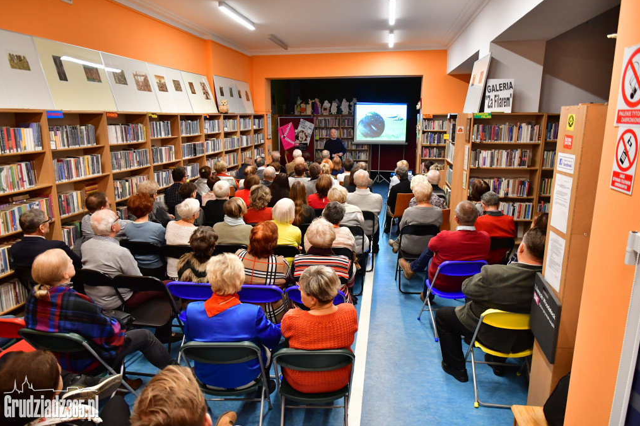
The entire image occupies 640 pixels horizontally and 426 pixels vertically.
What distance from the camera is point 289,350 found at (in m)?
2.21

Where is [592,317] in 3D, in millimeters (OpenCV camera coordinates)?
(1220, 468, 1759)

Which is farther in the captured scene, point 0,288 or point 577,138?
point 0,288

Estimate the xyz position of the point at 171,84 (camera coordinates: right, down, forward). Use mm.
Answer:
(-2968, -2558, 7835)

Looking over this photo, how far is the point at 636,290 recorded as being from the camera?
1.42m

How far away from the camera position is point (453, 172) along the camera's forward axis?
7.10m

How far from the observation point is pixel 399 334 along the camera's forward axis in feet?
12.8

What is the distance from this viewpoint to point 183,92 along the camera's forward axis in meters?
8.19

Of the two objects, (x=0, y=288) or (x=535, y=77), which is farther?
(x=535, y=77)

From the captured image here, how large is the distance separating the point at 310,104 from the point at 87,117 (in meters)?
9.08

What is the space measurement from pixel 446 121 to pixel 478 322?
888 centimetres

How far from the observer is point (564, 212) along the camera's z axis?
2.29 meters

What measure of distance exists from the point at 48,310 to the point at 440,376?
2.89 metres

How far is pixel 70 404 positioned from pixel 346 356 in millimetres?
1358

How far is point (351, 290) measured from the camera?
392 cm

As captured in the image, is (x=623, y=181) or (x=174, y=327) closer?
(x=623, y=181)

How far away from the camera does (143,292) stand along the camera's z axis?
11.4 ft

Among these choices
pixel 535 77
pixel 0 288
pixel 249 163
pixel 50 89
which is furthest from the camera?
pixel 249 163

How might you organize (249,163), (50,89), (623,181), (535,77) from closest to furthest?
(623,181) → (50,89) → (535,77) → (249,163)

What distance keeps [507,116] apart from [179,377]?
624cm

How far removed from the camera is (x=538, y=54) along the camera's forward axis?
6099mm

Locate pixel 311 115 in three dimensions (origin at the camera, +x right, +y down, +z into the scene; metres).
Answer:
(-0.28, -3.35, 13.45)

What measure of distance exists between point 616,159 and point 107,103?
6.32m
